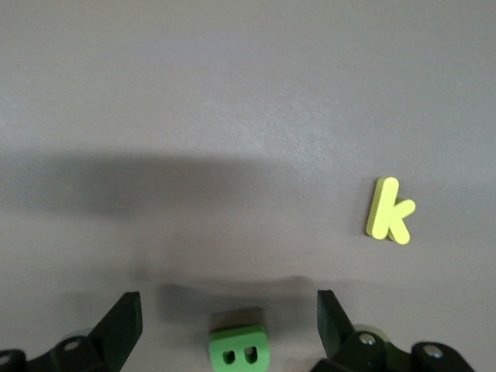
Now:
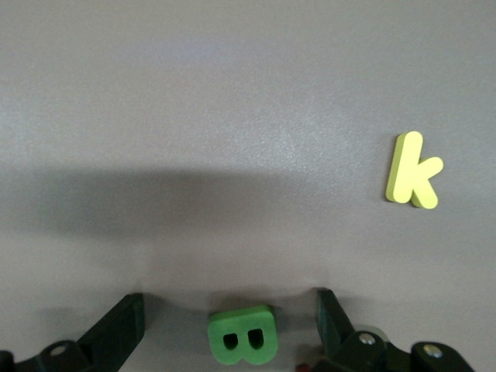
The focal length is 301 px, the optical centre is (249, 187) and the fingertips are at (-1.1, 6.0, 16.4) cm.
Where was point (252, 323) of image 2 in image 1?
[248, 342]
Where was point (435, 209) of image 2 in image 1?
[407, 244]
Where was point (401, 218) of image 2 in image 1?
[378, 250]
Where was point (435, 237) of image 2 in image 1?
[407, 267]
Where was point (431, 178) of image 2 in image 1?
[404, 218]
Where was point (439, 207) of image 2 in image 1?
[410, 242]
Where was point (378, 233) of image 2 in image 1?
[359, 262]
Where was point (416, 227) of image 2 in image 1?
[391, 258]
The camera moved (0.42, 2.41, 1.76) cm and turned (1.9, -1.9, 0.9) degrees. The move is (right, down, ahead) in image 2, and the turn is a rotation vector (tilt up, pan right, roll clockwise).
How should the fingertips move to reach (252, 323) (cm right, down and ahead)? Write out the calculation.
Same point in image 1: (248, 342)
Lens distortion: small
Corrected for the turn = (248, 342) rotated by (-1.9, 1.9, -0.9) degrees = (261, 355)
Disparity in y = 355 - 323 = 32 px
Pixels from centre = 355 - 187 = 168 px
Depth = (focal length × move down - pixels from centre × move ahead) / disparity = (301 × 2.41 - 168 × 1.76) / 32 = (725.41 - 295.68) / 32 = 429.73 / 32 = 13.4 cm
Right of the camera = (x - centre x) × depth / focal length = (252 - 249) × 13.4 / 301 = 0.1 cm
Down from the camera = (y - centre y) × depth / focal length = (323 - 187) × 13.4 / 301 = 6.1 cm
From the fingertips = (right, down, depth) - fingertips = (0.1, 6.1, 13.4) - (-1.1, 6.0, 16.4) = (1.2, 0.1, -3.0) cm
Would closing now pinch that exact spot? maybe
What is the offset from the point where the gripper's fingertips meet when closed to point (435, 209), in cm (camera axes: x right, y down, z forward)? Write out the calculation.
Same point in image 1: (407, 244)
Lens distortion: small
Corrected for the turn = (407, 244) rotated by (-1.9, 1.9, -0.9) degrees = (422, 253)
Disparity in y = 253 - 209 = 44 px
Pixels from centre = 253 - 187 = 66 px
Depth = (focal length × move down - pixels from centre × move ahead) / disparity = (301 × 2.41 - 66 × 1.76) / 44 = (725.41 - 116.16) / 44 = 609.25 / 44 = 13.8 cm
Right of the camera = (x - centre x) × depth / focal length = (435 - 249) × 13.8 / 301 = 8.5 cm
Down from the camera = (y - centre y) × depth / focal length = (209 - 187) × 13.8 / 301 = 1.0 cm
From the fingertips = (right, down, depth) - fingertips = (8.5, 1.0, 13.8) - (-1.1, 6.0, 16.4) = (9.6, -5.0, -2.6) cm
Would closing now pinch that exact spot? no
